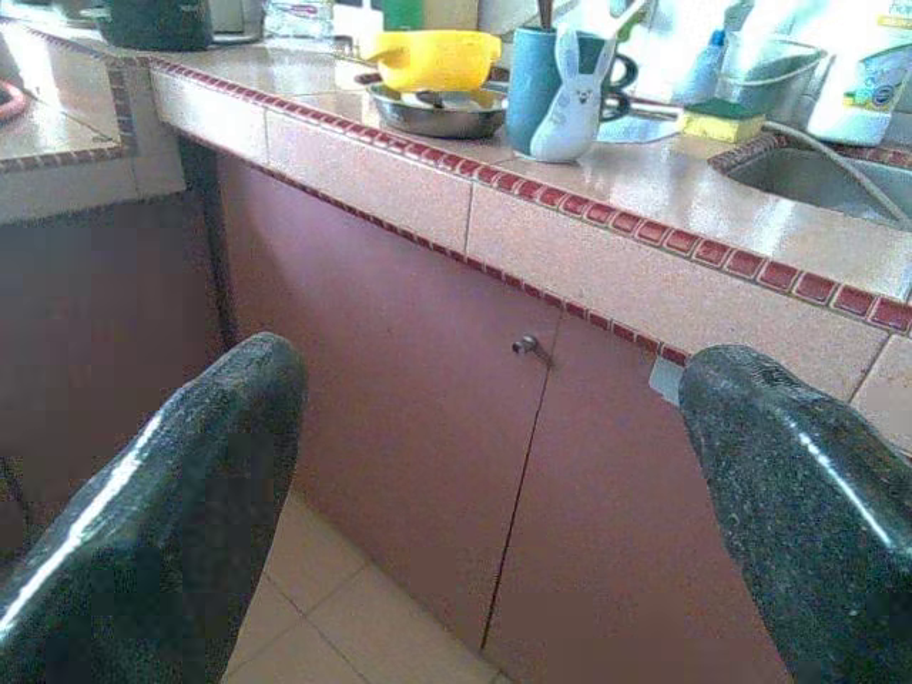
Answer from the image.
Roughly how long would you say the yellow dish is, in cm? 11.1
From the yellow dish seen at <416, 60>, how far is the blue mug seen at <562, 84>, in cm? 14.0
